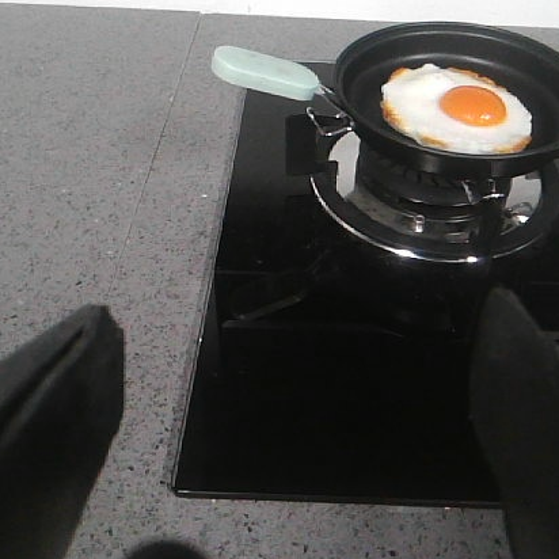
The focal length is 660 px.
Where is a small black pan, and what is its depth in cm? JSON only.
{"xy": [521, 64], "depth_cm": 46.9}
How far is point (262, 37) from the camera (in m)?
0.66
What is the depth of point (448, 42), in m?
0.48
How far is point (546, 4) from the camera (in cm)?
68.2
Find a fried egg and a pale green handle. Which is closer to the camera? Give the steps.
Fried egg: pixel (452, 109), depth ≈ 42.2 cm
Pale green handle: pixel (247, 68), depth ≈ 37.9 cm
Comparison: 37.9 < 42.2
Closer to the camera: pale green handle
